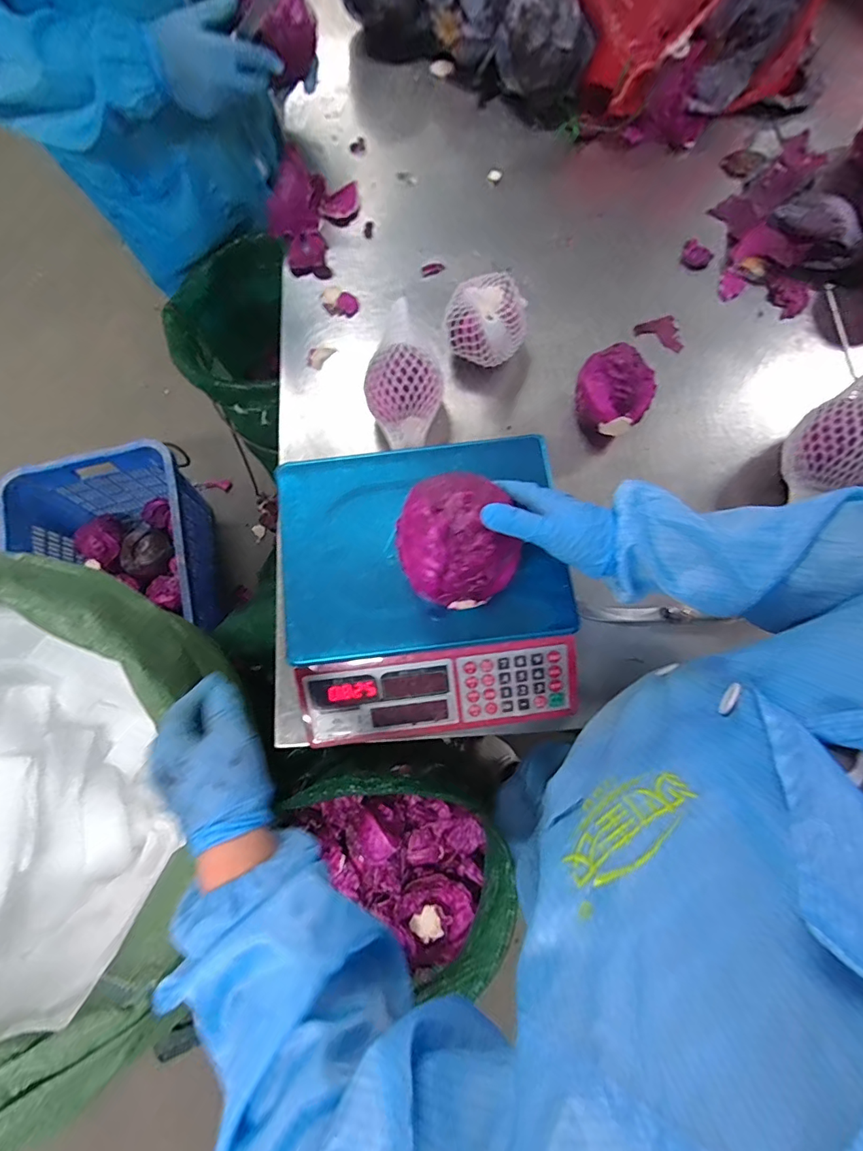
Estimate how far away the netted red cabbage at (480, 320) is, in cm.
62.4
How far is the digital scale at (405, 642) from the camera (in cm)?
54.2
